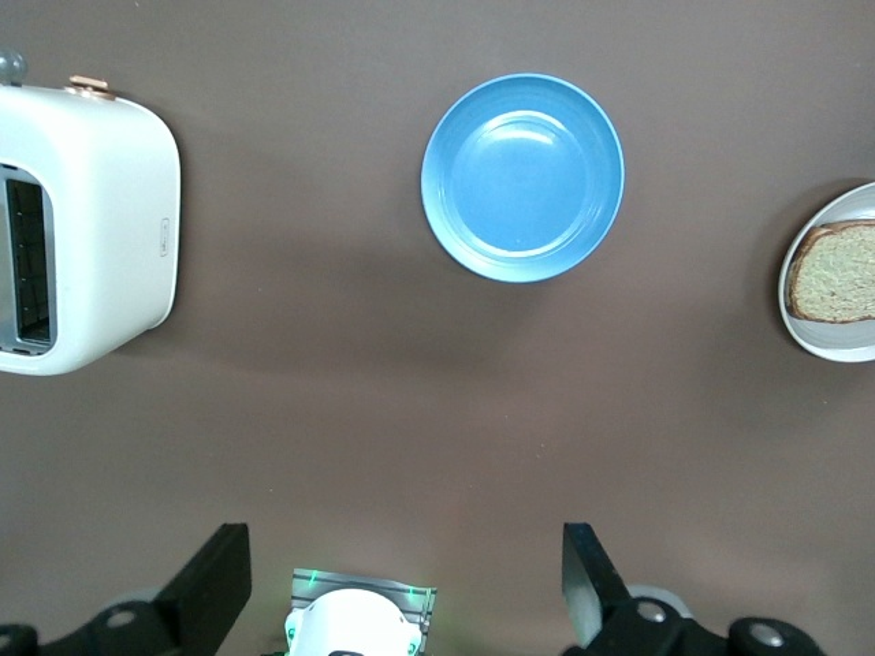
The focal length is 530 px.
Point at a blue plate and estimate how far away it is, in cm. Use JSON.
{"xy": [522, 179], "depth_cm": 53.8}
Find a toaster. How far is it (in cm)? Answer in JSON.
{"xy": [82, 226], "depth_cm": 40.2}
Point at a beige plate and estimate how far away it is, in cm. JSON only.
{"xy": [816, 328], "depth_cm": 58.4}
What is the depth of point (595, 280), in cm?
58.0
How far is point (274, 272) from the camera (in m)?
0.575
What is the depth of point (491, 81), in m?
0.489
